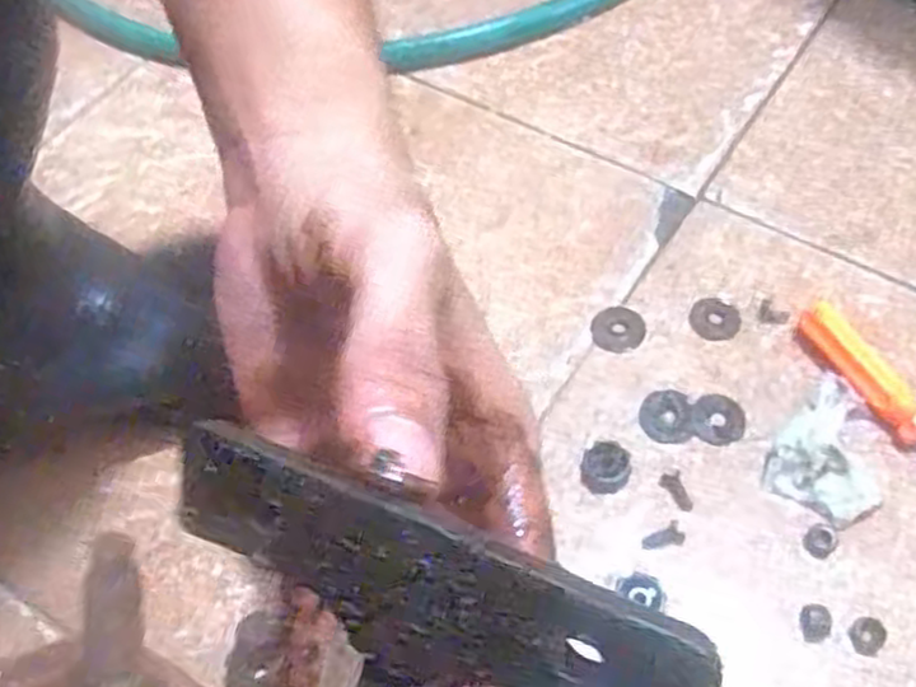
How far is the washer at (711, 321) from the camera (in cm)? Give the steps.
Endpoints: (688, 319), (741, 320)
Physical span ≈ 3.0 cm
Span in pixels = √((741 - 688)² + (320 - 319)²) = 53 px
Focal length ≈ 910 px
Distance from the camera = focal length × physical span / span in pixels = 910 × 3.0 / 53 = 51.5 cm
